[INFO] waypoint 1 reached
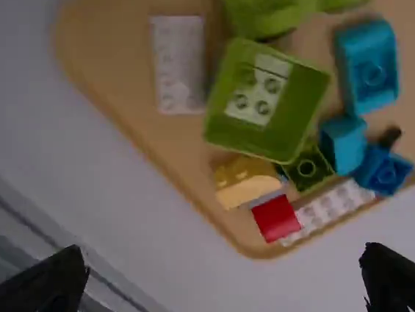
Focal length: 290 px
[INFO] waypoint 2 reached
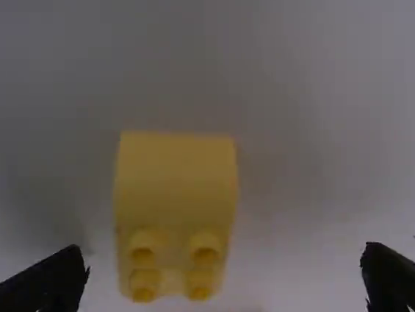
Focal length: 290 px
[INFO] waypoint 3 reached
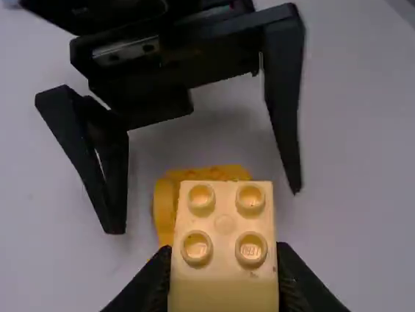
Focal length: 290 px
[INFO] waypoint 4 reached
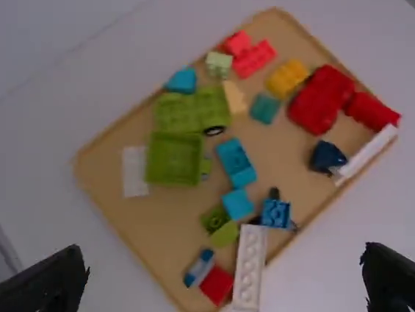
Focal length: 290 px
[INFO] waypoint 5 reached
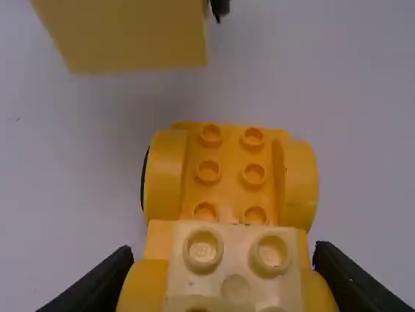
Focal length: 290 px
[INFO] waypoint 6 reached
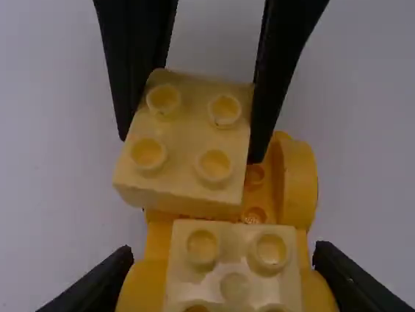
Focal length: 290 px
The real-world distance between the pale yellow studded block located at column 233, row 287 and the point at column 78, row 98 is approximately one hundred thirty millimetres.
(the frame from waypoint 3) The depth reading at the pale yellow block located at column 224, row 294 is eighty-one millimetres.
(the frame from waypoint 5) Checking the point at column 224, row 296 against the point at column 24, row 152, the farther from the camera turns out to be the point at column 24, row 152.
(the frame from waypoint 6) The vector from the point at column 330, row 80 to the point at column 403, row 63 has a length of fifty-five millimetres.
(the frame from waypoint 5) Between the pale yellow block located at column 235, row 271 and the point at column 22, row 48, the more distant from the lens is the point at column 22, row 48.
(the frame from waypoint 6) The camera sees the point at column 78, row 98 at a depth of one hundred fifty-five millimetres.
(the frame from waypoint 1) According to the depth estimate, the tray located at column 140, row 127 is two hundred nineteen millimetres from the camera.
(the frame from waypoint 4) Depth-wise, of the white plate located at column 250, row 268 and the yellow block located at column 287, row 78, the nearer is the white plate.
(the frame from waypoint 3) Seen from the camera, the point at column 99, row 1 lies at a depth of one hundred eight millimetres.
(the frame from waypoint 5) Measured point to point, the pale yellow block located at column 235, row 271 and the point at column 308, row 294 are twenty-one millimetres apart.
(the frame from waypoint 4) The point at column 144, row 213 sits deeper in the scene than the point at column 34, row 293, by two hundred ninety-five millimetres.
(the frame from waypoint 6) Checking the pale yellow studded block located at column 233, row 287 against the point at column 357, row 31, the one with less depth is the pale yellow studded block located at column 233, row 287.
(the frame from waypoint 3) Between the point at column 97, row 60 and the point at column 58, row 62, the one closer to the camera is the point at column 97, row 60.
